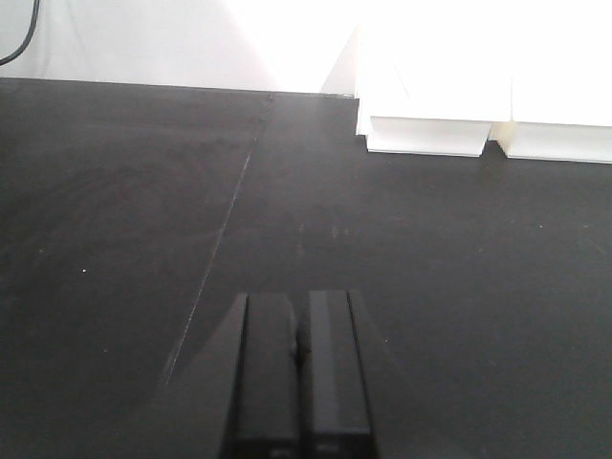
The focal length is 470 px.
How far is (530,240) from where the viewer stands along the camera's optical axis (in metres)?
0.410

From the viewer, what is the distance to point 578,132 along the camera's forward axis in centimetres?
50.7

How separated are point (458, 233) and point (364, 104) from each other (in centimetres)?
18.9

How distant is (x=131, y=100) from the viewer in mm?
675

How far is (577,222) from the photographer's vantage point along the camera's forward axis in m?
0.438

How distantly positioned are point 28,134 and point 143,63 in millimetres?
225

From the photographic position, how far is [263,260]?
37.8 cm

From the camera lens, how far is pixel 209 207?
0.443m

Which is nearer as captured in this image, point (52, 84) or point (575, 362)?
point (575, 362)

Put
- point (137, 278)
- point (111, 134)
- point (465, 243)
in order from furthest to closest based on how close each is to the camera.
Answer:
point (111, 134) > point (465, 243) > point (137, 278)

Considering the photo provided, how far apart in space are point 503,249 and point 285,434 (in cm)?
36.9

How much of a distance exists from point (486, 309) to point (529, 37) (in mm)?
480

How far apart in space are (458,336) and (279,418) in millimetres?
268

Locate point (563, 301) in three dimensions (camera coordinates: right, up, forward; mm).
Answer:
(194, -68, 348)

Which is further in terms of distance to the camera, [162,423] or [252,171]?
[252,171]

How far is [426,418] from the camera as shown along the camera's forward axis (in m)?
0.072

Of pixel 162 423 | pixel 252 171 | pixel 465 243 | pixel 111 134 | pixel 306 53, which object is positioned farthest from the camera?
pixel 306 53

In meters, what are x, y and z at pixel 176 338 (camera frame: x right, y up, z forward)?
(-0.078, -0.085, 0.311)

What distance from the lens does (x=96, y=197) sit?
45.5 cm

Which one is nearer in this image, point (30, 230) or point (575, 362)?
point (575, 362)

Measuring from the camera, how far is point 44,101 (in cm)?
66.6

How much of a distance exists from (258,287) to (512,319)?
17.9cm

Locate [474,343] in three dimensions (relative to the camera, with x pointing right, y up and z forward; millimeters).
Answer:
(116, -88, 311)
